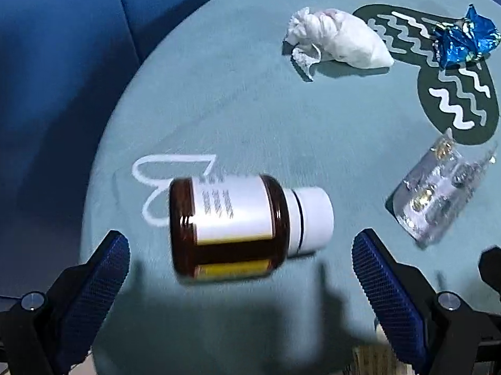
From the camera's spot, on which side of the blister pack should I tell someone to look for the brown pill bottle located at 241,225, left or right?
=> left
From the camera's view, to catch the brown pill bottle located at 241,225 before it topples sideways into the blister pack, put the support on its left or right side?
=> right
